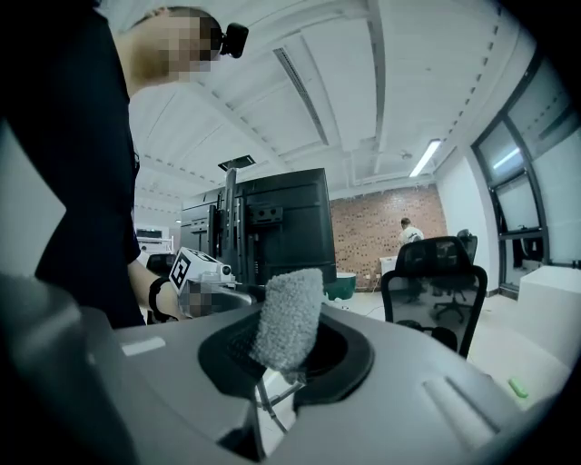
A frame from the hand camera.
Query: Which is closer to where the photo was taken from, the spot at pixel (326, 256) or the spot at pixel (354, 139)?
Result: The spot at pixel (326, 256).
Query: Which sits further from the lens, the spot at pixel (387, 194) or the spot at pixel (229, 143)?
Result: The spot at pixel (387, 194) sits farther back.
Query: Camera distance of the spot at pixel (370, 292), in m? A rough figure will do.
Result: About 2.9 metres.
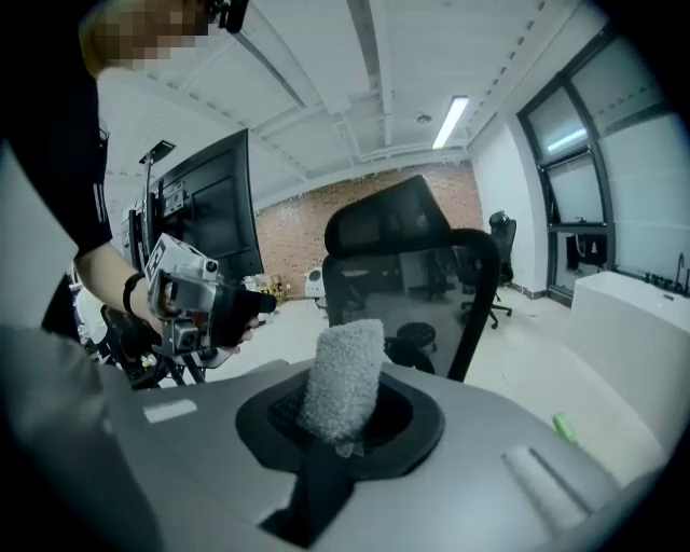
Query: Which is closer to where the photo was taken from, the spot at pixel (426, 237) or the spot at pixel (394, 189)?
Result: The spot at pixel (426, 237).
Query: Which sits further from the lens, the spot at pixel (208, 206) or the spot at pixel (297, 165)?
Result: The spot at pixel (297, 165) sits farther back.
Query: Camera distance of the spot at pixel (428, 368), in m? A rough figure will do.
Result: About 0.3 metres.
